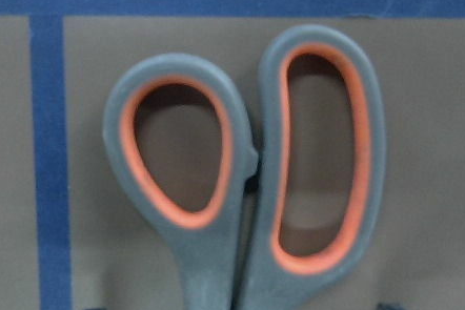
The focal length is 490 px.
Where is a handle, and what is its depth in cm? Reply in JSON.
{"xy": [279, 277], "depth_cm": 13.9}
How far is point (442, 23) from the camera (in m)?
0.140
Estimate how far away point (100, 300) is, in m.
0.151
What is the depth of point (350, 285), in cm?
14.9
